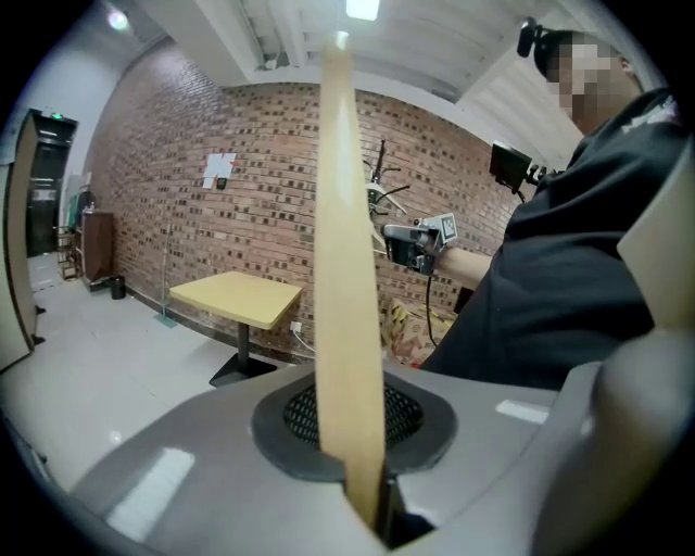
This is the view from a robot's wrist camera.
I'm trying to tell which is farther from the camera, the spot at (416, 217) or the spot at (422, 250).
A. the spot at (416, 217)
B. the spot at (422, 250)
A. the spot at (416, 217)
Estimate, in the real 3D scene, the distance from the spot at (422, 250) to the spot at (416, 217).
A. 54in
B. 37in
B. 37in
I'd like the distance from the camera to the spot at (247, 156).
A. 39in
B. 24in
A. 39in
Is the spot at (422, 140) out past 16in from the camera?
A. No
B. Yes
B. Yes
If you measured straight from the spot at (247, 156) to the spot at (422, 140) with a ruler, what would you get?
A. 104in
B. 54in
B. 54in
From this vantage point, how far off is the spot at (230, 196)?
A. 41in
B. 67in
A. 41in
